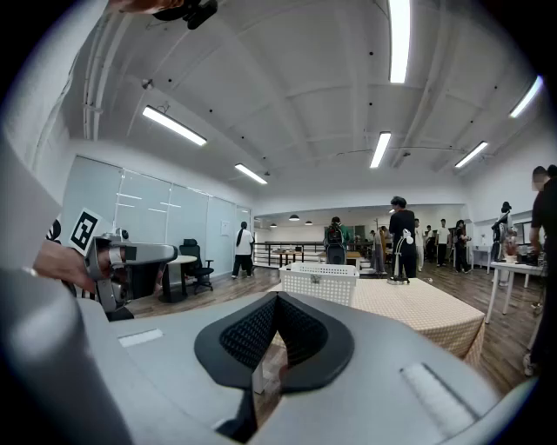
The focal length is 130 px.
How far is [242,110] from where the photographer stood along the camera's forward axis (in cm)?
215.1

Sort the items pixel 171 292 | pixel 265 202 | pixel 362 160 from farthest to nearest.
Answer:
1. pixel 265 202
2. pixel 362 160
3. pixel 171 292

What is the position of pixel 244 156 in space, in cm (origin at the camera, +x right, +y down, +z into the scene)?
(-102.8, -196.2, 353.4)

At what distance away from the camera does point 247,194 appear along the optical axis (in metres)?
4.82

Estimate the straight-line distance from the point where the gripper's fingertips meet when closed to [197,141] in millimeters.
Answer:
2809

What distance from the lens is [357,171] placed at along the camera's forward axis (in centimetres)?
369.6

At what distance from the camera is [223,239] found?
3733mm

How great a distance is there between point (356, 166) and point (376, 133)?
4.687 ft

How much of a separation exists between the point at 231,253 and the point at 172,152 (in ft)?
10.59

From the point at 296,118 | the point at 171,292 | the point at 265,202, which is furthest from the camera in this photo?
the point at 265,202

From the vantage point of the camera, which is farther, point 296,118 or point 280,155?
point 280,155

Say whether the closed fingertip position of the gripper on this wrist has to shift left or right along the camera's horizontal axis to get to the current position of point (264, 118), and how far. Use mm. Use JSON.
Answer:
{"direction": "left", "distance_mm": 322}

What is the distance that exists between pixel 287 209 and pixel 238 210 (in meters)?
1.72

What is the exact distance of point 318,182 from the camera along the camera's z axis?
4.24 meters

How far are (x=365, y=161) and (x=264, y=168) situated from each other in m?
3.15

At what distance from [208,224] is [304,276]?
11.270 feet

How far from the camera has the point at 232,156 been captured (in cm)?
345.5

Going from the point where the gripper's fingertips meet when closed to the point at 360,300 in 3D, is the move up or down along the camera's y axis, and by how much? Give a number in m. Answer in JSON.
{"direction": "down", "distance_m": 0.396}

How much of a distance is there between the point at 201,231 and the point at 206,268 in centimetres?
98.7

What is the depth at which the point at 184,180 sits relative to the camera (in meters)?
2.69

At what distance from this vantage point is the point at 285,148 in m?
3.32

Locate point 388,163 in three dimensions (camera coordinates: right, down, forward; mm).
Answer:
(3353, -1846, 3141)

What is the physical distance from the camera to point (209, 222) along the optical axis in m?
3.32

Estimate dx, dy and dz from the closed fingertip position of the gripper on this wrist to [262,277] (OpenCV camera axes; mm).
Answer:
(-469, 1470, 3428)

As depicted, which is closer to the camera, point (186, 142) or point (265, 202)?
point (186, 142)

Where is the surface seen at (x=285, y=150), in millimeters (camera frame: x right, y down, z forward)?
(166, -2120, 3518)

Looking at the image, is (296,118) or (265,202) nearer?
(296,118)
